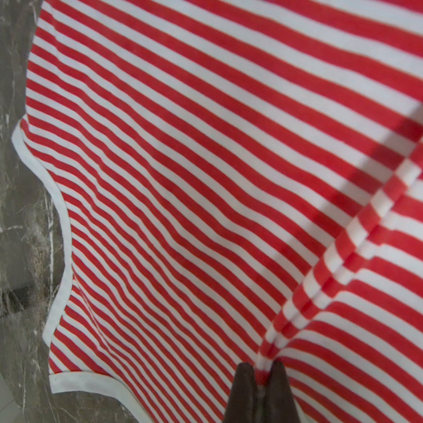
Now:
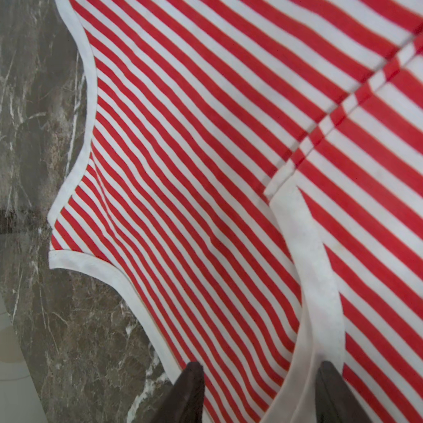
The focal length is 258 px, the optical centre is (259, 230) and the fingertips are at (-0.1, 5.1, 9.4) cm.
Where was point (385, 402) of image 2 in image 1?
out of view
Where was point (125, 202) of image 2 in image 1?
[113, 321]
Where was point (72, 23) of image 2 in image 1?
[32, 164]
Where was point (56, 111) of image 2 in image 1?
[32, 226]
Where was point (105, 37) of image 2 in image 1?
[68, 174]
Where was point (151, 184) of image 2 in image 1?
[136, 305]
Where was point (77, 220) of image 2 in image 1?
[71, 338]
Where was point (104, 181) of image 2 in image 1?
[90, 302]
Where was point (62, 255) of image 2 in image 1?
[62, 378]
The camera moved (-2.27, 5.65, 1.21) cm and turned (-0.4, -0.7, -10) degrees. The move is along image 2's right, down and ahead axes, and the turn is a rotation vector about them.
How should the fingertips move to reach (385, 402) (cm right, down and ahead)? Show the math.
Match in image 1: out of view, so can't triangulate
Estimated depth ≈ 9.7 cm
Right of the camera ≈ 4.8 cm
Down from the camera ≈ 6.1 cm
Offset = (right, down, depth) − fingertips = (4.8, 6.1, 9.7) − (-0.1, 5.1, 9.4) = (4.9, 1.0, 0.3) cm
Between the fingers? maybe
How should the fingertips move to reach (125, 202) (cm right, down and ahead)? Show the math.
Match in image 1: (113, 321)
Lens distortion: small, but non-square pixels can throw off triangulation
Estimated depth ≈ 17.3 cm
Right of the camera = (x − centre x) × depth ÷ focal length = (125 − 259) × 17.3 ÷ 258 = -9.0 cm
Down from the camera = (y − centre y) × depth ÷ focal length = (202 − 230) × 17.3 ÷ 258 = -1.9 cm
Offset = (right, down, depth) − fingertips = (-9.0, -1.9, 17.3) − (-0.1, 5.1, 9.4) = (-8.9, -7.0, 7.9) cm
Between the fingers? no
